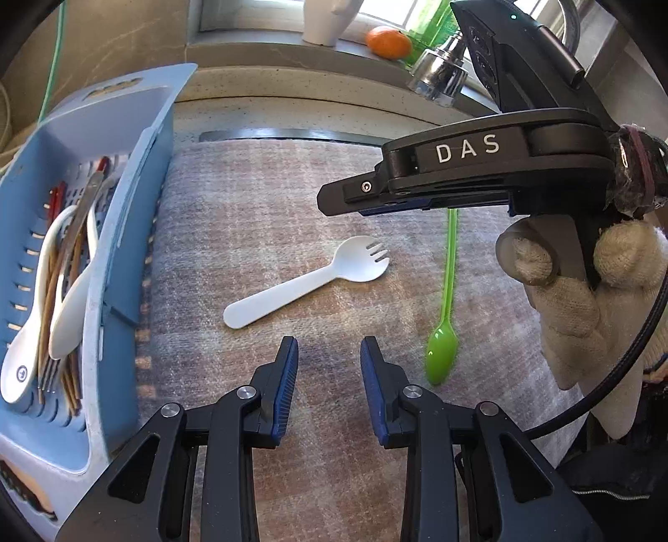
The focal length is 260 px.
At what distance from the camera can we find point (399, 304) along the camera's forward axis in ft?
0.54

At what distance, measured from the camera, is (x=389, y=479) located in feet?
0.37

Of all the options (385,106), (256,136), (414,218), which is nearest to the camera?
(414,218)

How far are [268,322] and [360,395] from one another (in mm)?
65

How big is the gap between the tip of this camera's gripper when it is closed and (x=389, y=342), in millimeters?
42

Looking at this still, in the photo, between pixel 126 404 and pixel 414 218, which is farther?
pixel 414 218

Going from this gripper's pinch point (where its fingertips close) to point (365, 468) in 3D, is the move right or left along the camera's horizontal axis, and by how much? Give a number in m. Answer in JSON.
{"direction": "right", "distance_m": 0.020}

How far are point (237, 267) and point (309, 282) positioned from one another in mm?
44

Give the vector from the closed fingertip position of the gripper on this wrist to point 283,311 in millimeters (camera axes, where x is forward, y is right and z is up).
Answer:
(10, -25, 16)

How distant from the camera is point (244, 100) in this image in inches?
10.98

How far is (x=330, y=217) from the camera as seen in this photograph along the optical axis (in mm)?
179

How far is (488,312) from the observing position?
0.603 ft

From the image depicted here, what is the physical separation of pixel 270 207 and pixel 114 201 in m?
0.10

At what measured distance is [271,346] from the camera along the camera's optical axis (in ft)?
0.43

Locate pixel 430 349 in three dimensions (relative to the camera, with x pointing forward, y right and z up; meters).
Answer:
(0.152, 0.065, -0.046)

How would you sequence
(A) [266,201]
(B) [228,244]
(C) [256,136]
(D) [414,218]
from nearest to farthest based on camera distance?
(B) [228,244] < (A) [266,201] < (D) [414,218] < (C) [256,136]

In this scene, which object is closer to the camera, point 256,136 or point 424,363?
point 424,363

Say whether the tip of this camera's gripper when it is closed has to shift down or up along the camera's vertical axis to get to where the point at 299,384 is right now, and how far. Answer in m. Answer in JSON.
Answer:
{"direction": "down", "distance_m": 0.021}

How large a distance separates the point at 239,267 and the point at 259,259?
0.043 ft

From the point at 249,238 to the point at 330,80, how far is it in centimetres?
29.9

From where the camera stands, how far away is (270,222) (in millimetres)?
164

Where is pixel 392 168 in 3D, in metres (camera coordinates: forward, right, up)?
(0.078, 0.021, 0.036)

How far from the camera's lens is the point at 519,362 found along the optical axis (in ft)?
0.56

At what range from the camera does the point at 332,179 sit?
7.80 inches

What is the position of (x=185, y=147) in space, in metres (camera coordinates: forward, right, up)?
(0.174, -0.123, 0.112)

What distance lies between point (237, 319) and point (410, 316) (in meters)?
0.11

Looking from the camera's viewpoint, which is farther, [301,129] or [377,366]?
[301,129]
